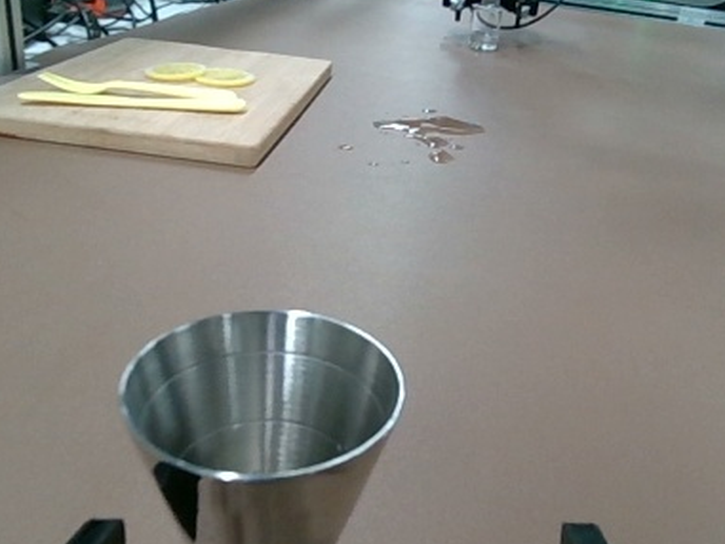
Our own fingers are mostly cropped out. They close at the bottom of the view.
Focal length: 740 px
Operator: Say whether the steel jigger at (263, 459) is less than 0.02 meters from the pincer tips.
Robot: no
